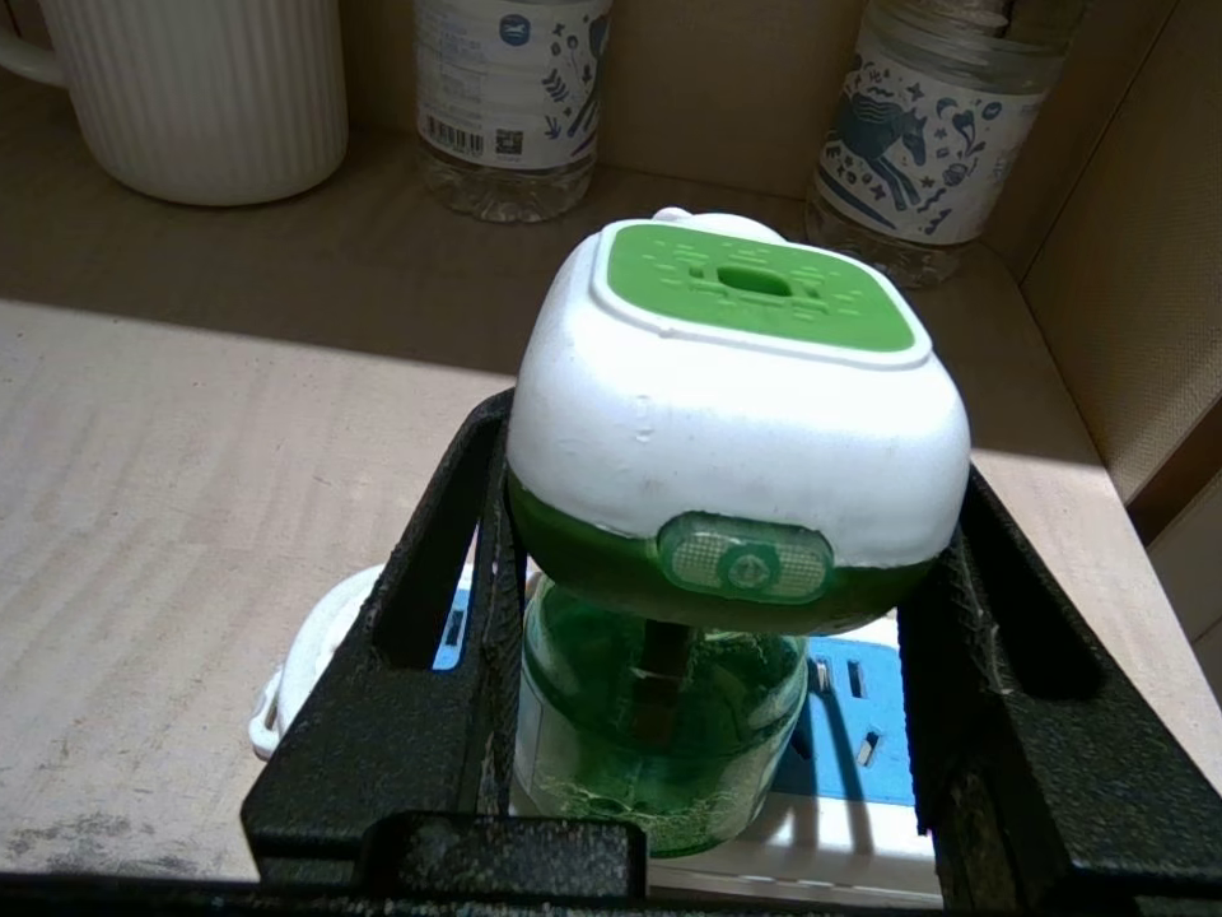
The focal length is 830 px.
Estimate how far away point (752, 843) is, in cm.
13.5
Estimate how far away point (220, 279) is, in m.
0.267
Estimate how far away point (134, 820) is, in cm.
14.9
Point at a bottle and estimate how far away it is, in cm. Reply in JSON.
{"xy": [509, 52], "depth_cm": 25.7}
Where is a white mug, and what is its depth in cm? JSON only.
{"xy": [204, 78], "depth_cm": 25.4}
